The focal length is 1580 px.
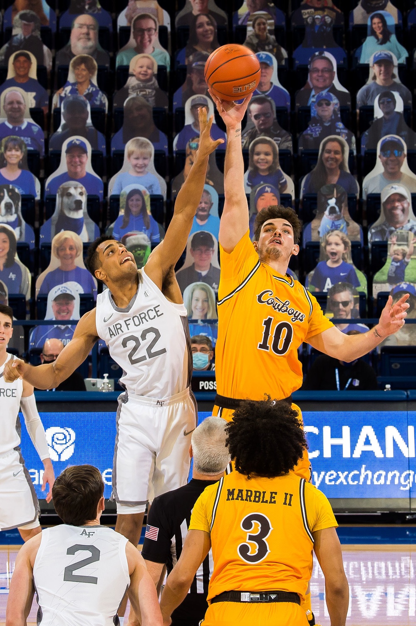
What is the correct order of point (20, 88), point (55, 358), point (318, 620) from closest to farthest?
point (318, 620), point (55, 358), point (20, 88)

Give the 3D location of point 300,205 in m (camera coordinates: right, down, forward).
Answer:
(1.23, -1.42, 20.97)

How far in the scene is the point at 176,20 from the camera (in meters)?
25.2

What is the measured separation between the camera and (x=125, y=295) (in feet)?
28.9

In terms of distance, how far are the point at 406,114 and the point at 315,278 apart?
17.1 feet

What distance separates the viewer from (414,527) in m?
13.5

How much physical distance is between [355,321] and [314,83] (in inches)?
316

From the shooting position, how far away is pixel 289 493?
214 inches

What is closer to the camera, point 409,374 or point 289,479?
point 289,479

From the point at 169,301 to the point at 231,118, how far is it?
1.11m

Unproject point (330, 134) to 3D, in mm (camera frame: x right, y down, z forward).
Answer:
(1702, -2482, 22062)

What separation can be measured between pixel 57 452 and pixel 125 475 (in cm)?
485

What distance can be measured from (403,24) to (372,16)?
6.98 feet

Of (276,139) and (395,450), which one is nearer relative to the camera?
(395,450)

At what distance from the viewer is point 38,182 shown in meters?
21.5

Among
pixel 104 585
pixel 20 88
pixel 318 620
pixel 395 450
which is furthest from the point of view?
pixel 20 88

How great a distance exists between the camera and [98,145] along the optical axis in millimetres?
22312

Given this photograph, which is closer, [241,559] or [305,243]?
[241,559]

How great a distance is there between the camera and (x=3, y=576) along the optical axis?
10.5 metres

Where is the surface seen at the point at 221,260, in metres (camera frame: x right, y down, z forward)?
(0.07, -0.27, 8.34)

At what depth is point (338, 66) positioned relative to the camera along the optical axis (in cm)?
2392

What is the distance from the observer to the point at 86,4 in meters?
25.6

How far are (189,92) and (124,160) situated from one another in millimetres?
2190
